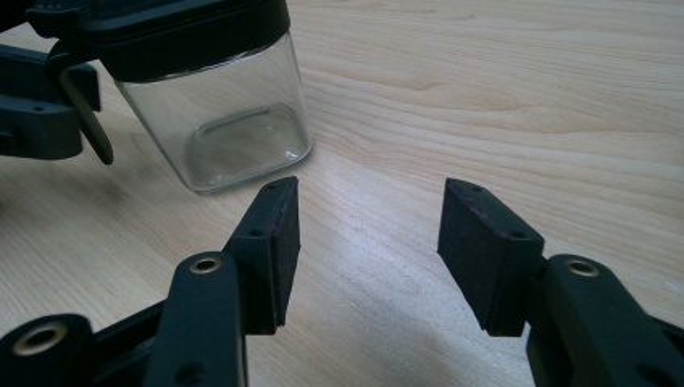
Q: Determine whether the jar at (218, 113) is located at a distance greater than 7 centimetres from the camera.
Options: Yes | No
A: Yes
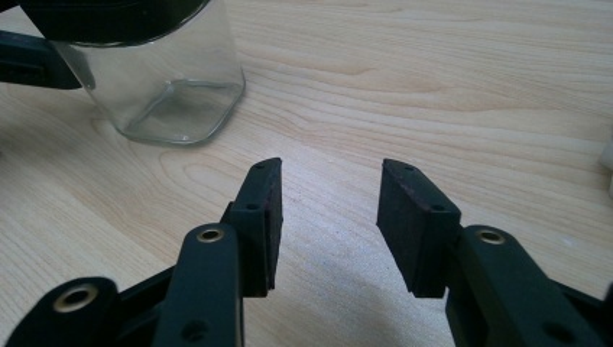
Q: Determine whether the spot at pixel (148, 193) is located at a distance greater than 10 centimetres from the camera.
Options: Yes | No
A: Yes
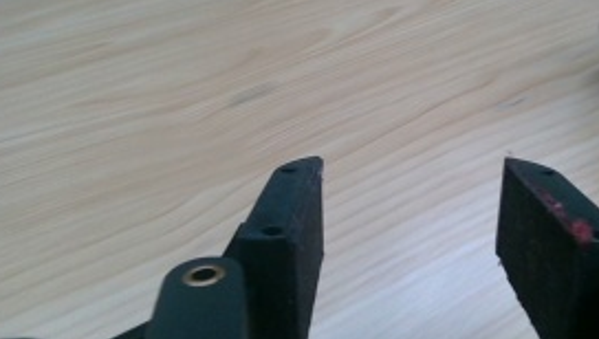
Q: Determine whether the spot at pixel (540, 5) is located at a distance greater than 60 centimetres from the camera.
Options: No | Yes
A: No
